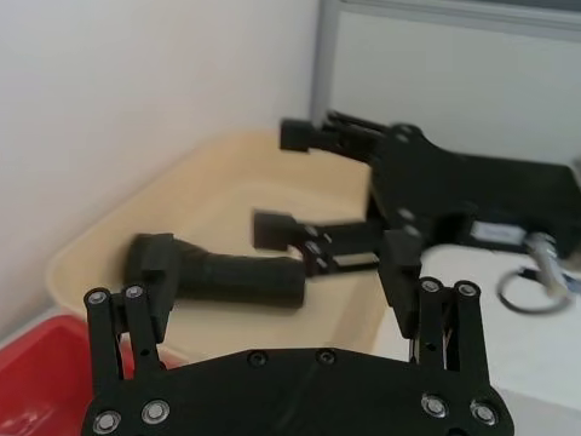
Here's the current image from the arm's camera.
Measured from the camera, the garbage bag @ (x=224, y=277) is 445 mm away.
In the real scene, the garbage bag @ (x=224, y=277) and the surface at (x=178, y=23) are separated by 259 mm, point to point.
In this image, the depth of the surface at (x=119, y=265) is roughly 461 mm.
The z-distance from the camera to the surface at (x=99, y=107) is 420 mm.
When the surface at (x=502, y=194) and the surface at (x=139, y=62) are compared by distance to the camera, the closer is the surface at (x=502, y=194).
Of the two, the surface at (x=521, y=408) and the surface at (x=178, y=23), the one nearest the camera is the surface at (x=521, y=408).
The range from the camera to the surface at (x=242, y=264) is 454 mm.
